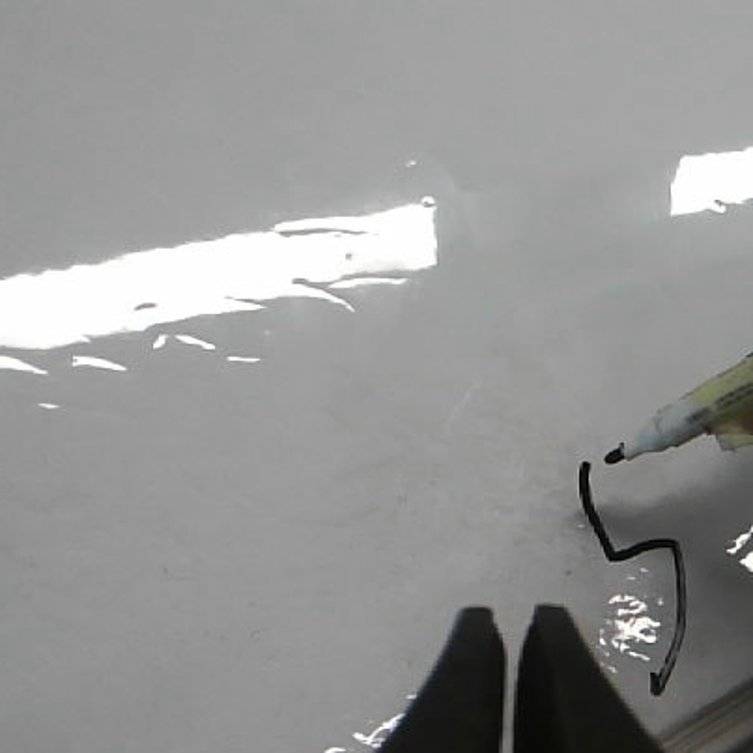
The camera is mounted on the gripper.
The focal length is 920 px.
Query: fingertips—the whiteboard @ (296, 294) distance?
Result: About 0.233 metres
